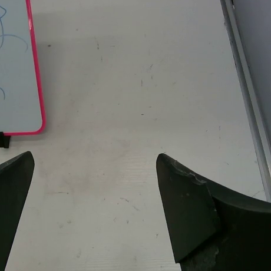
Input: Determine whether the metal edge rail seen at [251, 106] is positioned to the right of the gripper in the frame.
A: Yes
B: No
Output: A: Yes
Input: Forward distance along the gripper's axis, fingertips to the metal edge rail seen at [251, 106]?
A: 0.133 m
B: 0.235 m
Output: B: 0.235 m
